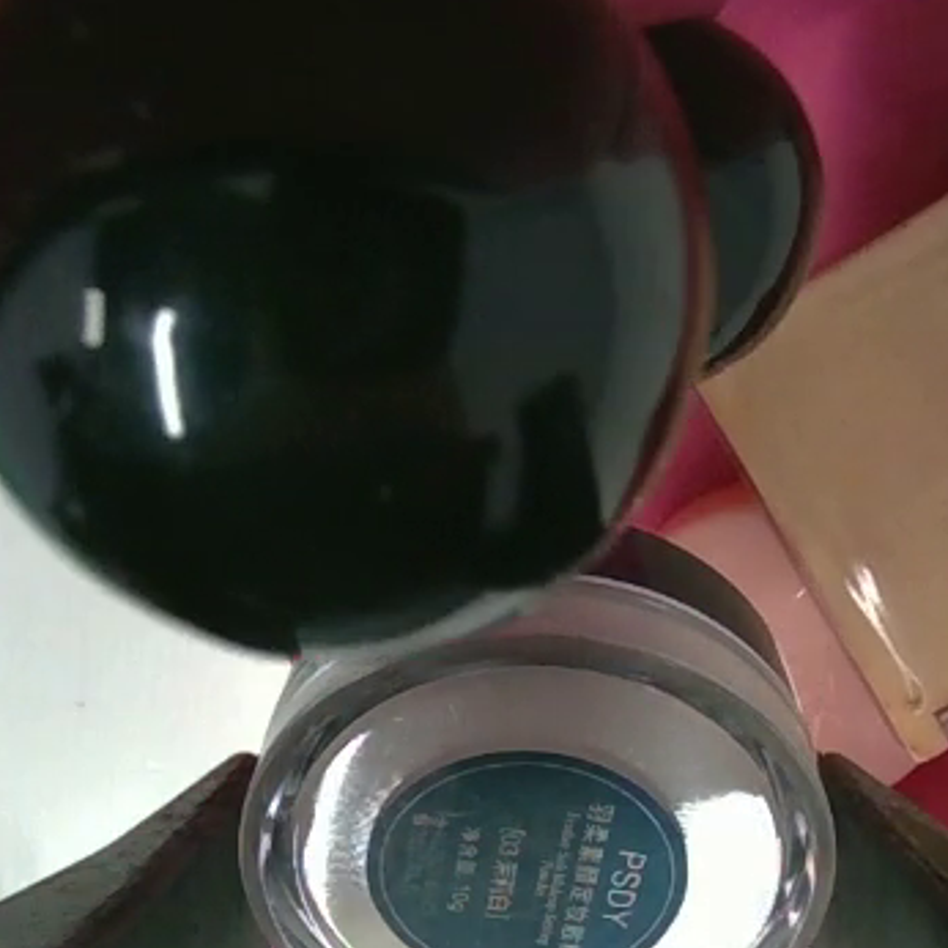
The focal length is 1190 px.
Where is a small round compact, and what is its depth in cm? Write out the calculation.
Location: (535, 823)
Opposite edges: (269, 938), (803, 732)
Apparent size = sqrt((803 - 269)^2 + (938 - 732)^2) = 572 px
True size: about 6.1 cm
Depth = focal length * true size / apparent size = 1190 * 6.1 / 572 = 12.7 cm
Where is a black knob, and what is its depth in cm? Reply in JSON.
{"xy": [319, 226], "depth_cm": 4.1}
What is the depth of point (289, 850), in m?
0.122
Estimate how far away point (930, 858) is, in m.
0.105
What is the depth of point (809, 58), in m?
0.168
